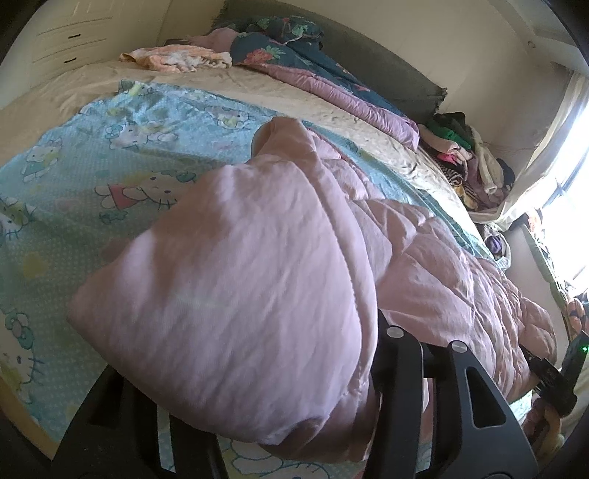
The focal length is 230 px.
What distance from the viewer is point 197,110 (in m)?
0.373

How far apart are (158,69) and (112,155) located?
23.83 inches

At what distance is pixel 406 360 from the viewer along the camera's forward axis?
61 millimetres

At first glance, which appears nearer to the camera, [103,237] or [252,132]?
[103,237]

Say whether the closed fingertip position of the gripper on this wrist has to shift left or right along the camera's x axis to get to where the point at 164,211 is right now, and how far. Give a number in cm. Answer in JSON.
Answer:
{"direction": "left", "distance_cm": 12.8}

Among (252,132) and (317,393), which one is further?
(252,132)

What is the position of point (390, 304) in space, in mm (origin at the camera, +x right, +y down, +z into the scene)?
(61, 43, 129)

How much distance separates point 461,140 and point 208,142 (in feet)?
6.238

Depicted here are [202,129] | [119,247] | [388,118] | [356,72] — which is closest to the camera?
[119,247]

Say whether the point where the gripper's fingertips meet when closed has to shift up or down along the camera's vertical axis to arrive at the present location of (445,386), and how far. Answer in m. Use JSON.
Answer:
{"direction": "down", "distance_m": 0.018}

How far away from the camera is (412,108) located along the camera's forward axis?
1575mm

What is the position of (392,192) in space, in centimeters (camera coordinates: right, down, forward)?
(24.3, -10.5, 51.3)

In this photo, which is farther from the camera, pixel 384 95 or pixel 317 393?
pixel 384 95

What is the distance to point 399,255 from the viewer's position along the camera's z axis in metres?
0.159

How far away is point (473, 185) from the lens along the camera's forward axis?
4.560 feet

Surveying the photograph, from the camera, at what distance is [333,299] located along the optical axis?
0.213ft

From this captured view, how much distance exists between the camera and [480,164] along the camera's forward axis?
50.71 inches

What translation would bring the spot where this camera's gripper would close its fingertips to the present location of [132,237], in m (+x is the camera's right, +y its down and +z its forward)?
(-0.140, -0.032, 0.030)

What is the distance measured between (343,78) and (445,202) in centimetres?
91.6

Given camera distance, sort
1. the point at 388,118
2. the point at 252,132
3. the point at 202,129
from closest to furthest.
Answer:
1. the point at 202,129
2. the point at 252,132
3. the point at 388,118

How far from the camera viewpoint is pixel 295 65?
0.935m

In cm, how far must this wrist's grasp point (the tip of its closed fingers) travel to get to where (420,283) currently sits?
8.7

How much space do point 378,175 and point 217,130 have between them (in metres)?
0.404

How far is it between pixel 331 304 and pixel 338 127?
0.775 m

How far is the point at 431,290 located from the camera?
0.130 meters

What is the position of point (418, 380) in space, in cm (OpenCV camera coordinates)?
(3.8, 4.5, 5.1)

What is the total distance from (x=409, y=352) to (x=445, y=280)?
110 mm
